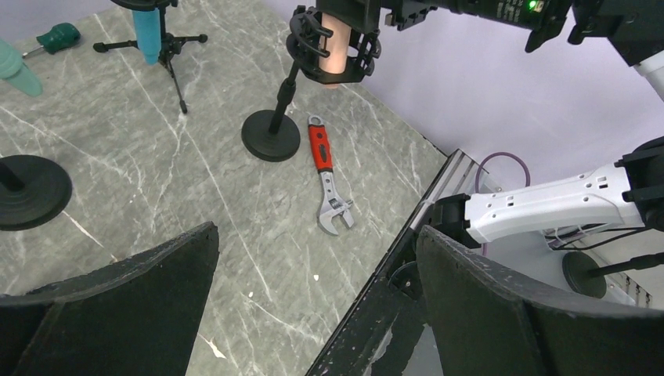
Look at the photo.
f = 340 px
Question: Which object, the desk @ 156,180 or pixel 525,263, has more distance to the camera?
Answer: pixel 525,263

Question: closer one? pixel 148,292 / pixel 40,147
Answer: pixel 148,292

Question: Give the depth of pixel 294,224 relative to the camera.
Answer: approx. 577 millimetres

